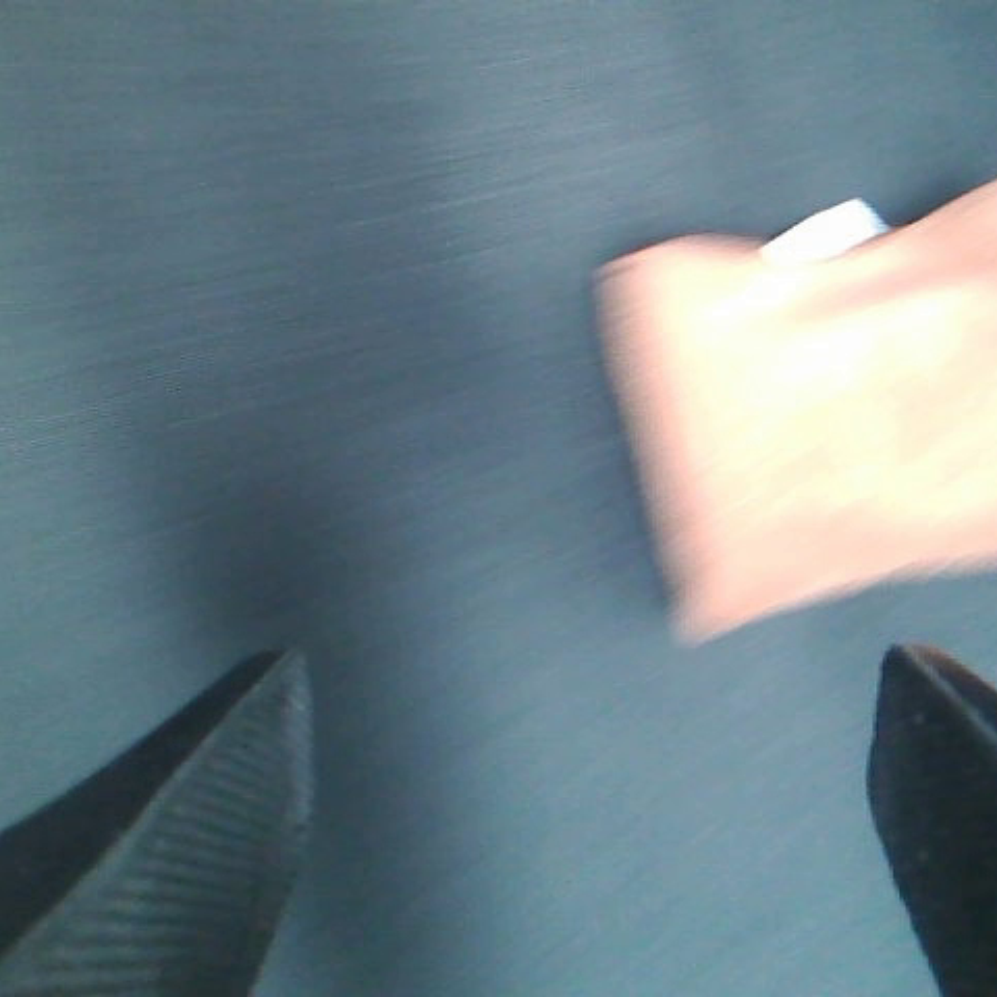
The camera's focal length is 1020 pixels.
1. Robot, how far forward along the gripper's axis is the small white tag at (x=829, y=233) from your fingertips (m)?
That'd be 0.262m.
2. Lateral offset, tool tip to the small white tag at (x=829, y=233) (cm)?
Probably 8.7cm right.
